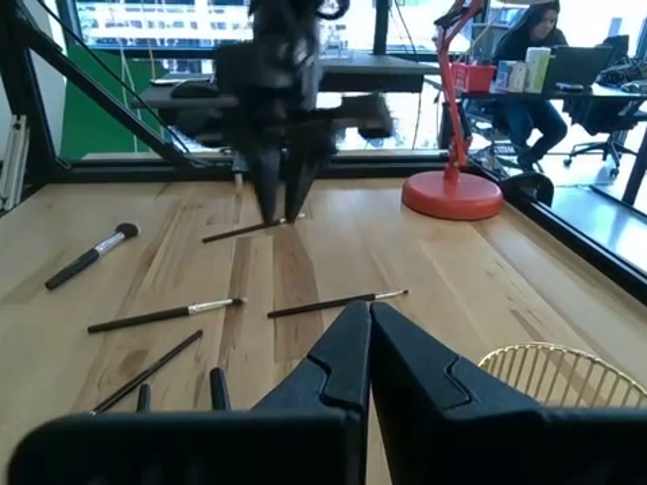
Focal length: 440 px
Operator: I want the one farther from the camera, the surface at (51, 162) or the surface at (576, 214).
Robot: The surface at (576, 214).
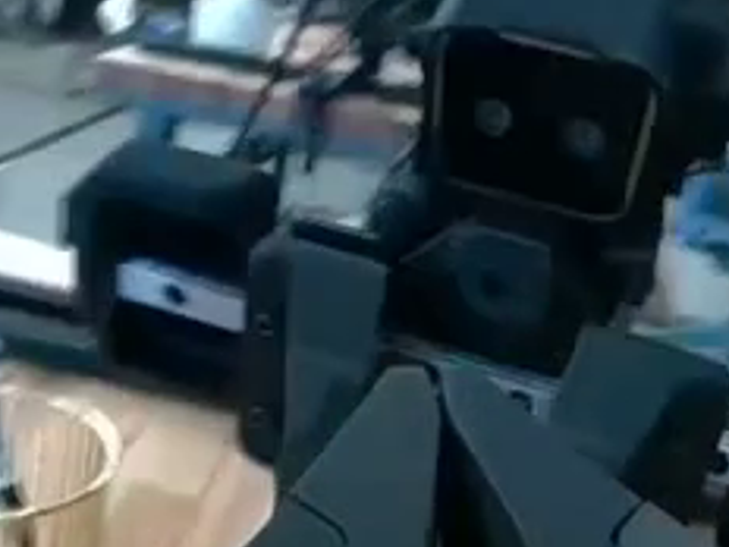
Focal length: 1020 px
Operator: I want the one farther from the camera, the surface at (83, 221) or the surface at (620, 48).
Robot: The surface at (83, 221).
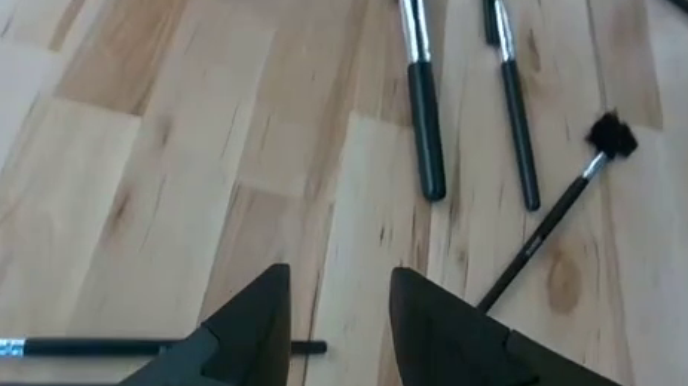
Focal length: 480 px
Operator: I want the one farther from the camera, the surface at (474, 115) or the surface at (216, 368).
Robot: The surface at (474, 115).
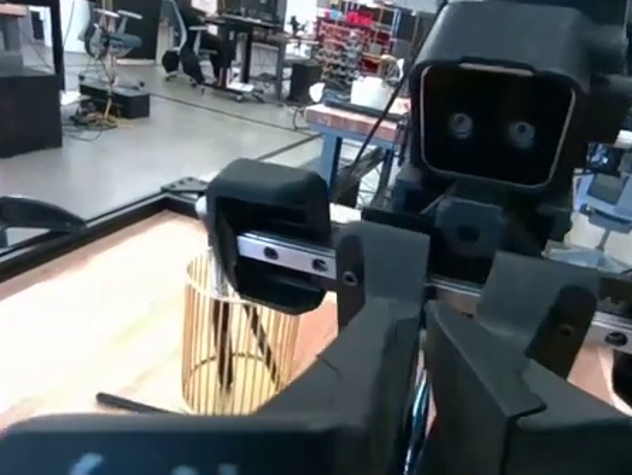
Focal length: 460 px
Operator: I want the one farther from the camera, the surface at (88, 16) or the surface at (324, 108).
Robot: The surface at (88, 16).
